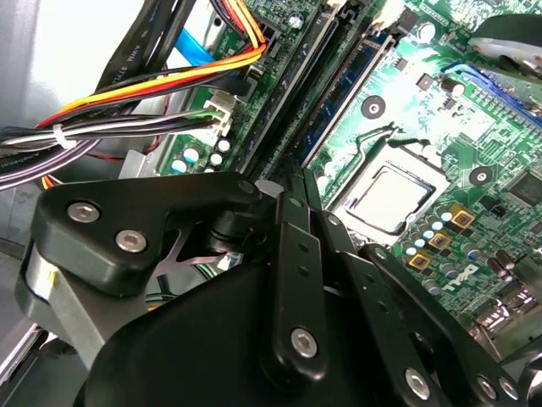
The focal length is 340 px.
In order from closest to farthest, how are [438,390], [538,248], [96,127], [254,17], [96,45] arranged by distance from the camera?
[438,390] < [96,127] < [254,17] < [96,45] < [538,248]

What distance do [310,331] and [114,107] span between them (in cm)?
10.5

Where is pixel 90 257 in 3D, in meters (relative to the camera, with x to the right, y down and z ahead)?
(-0.036, 0.011, 0.067)

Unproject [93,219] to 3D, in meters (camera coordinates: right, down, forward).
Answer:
(-0.038, 0.004, 0.072)

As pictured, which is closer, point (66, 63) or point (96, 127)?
point (96, 127)

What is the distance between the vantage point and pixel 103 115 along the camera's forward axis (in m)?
0.12

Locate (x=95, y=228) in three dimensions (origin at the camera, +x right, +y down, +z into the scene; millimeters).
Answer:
(-37, 6, 70)

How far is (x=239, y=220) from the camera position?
0.11 meters

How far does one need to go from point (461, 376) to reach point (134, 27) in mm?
131

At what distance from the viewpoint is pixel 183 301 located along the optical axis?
69 mm

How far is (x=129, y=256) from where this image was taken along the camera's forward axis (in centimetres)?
6.8

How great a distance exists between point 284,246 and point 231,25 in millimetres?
82

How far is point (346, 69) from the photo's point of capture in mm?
152

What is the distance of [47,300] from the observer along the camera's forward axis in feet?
0.25

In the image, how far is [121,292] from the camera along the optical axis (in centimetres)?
7.0

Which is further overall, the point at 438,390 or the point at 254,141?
the point at 254,141

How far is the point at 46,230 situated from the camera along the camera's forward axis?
67 mm

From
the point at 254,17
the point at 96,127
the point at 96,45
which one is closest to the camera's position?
the point at 96,127

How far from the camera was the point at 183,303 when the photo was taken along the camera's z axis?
0.223 feet

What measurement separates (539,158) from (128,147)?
229 mm

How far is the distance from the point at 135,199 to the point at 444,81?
0.15m

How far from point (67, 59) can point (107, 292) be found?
15.9 centimetres

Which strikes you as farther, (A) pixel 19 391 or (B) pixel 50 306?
(A) pixel 19 391
